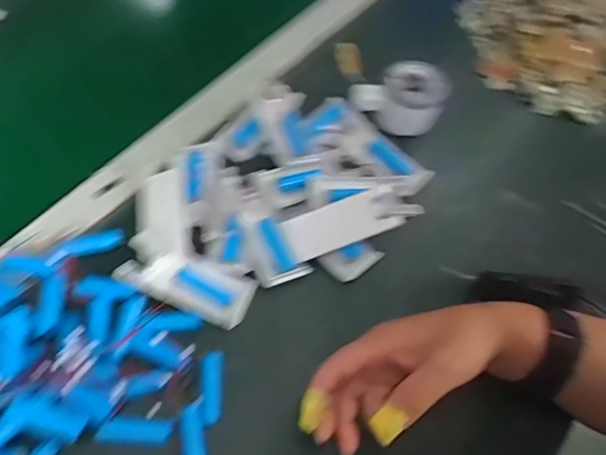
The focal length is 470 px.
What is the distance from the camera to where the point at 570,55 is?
1.832 ft

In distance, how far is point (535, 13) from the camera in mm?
581

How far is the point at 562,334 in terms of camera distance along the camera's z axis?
0.349 meters

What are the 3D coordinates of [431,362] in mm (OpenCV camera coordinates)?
(82, 86, 309)

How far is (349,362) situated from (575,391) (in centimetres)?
17.1

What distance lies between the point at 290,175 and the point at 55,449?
0.281 meters

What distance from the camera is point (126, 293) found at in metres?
0.376

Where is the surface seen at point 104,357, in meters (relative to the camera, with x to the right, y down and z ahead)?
(-0.152, 0.099, 0.350)

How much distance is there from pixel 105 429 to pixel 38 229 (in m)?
0.181

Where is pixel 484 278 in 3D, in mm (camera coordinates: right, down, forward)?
(150, 42, 404)

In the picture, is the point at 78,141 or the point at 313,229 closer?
the point at 313,229

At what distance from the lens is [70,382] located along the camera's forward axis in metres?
0.322

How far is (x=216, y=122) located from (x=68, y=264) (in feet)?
0.663

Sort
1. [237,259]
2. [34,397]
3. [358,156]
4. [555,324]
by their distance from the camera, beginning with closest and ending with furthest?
[34,397] → [555,324] → [237,259] → [358,156]

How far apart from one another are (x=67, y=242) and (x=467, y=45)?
0.496m

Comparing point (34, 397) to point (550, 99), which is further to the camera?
point (550, 99)

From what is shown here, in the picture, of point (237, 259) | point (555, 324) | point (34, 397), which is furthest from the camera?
point (237, 259)

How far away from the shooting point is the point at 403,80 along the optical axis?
483 mm

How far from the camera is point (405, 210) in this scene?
448 millimetres

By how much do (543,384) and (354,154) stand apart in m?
0.257

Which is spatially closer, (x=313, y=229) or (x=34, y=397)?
(x=34, y=397)

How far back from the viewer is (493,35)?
1.967ft

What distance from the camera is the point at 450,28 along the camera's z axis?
1.924ft
